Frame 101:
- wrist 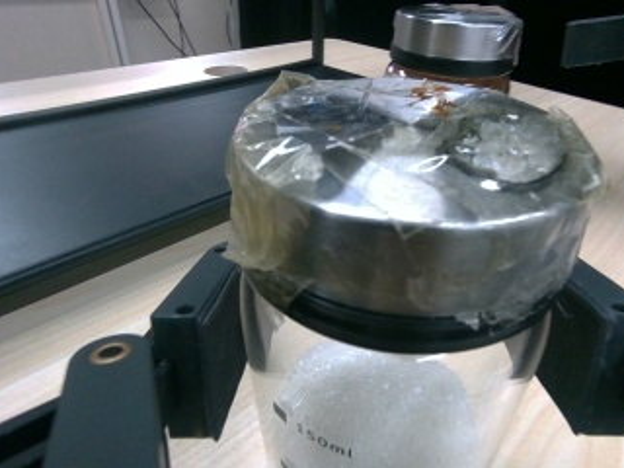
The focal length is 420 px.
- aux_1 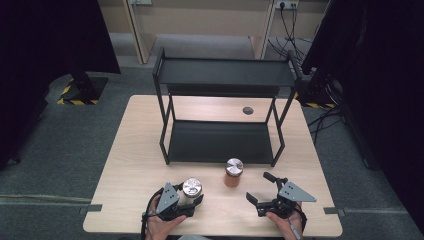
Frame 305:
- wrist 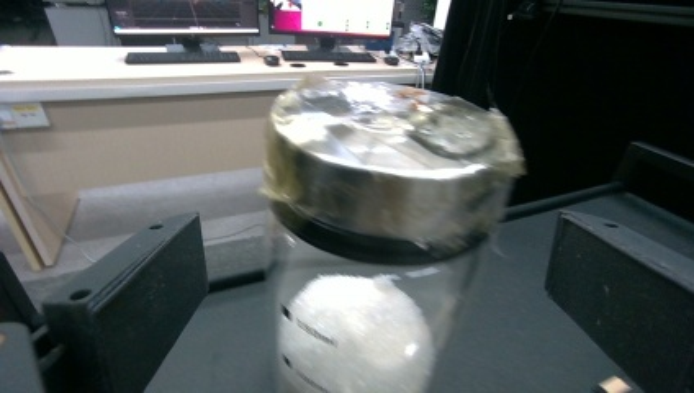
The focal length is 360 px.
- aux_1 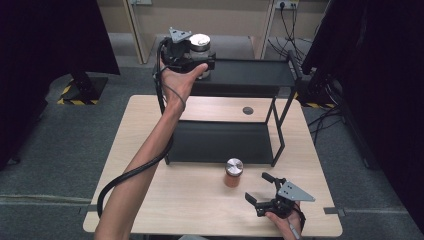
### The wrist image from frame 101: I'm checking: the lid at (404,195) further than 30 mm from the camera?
yep

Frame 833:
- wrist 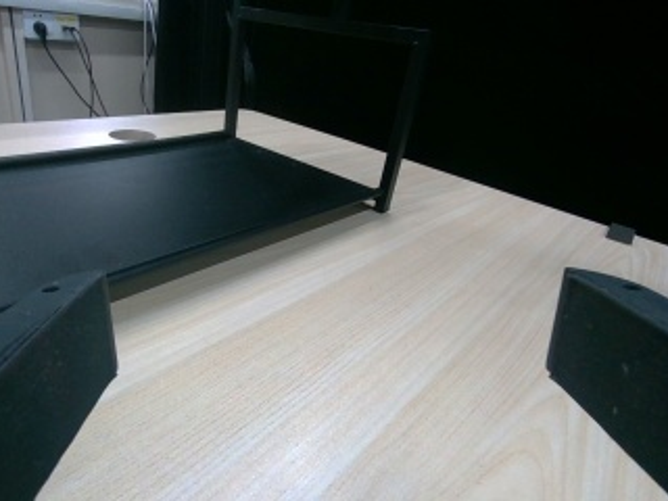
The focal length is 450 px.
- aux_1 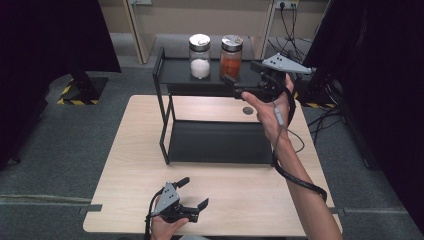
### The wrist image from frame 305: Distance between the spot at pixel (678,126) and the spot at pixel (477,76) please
around 555 mm

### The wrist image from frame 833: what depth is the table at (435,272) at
around 316 mm

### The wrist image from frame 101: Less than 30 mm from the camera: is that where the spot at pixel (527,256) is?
nope

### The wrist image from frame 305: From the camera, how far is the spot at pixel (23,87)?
around 1133 mm

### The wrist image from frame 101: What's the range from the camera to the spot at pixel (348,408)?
around 70 mm

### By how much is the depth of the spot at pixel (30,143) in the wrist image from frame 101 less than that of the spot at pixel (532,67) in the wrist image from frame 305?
845 mm

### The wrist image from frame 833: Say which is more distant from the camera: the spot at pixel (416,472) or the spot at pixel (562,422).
the spot at pixel (562,422)

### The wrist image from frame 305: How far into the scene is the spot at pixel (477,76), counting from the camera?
around 1199 mm

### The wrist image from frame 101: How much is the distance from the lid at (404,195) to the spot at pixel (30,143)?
around 349 mm

